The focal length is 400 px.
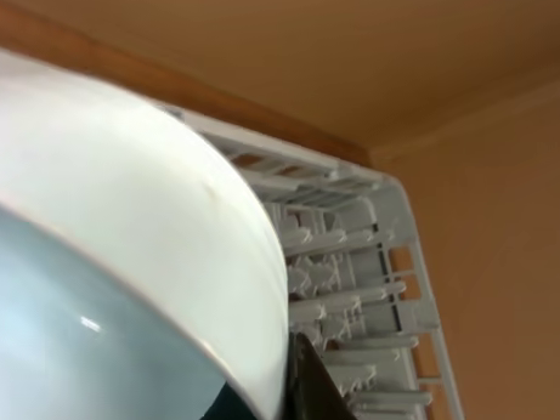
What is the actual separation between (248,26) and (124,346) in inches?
10.43

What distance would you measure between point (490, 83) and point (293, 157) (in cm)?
39.1

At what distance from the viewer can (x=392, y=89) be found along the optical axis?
1.562ft

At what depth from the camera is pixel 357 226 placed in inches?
18.27

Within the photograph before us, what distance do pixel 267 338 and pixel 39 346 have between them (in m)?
0.10

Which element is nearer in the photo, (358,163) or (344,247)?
(344,247)

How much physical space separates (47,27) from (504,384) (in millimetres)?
658

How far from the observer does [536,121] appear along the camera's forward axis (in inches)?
21.48

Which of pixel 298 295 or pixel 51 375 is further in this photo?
pixel 298 295

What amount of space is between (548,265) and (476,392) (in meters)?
0.21

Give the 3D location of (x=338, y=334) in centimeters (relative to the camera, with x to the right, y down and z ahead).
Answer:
(6.1, 13.1, 41.5)

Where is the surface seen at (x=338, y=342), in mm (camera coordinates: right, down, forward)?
(63, 144, 428)

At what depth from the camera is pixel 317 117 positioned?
511 mm

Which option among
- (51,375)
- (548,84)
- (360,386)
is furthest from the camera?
(548,84)

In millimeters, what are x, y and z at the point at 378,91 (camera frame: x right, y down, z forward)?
(119, -144, 476)

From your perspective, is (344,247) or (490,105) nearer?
(344,247)

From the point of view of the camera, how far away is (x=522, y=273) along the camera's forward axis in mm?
543

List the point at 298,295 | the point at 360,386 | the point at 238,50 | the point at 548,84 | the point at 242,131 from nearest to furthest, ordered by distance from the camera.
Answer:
1. the point at 242,131
2. the point at 238,50
3. the point at 298,295
4. the point at 360,386
5. the point at 548,84

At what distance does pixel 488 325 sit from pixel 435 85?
0.35m

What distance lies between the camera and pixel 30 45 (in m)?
0.25

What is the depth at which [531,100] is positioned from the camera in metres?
0.55

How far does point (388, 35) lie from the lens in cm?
36.5

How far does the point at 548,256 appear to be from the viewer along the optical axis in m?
0.53
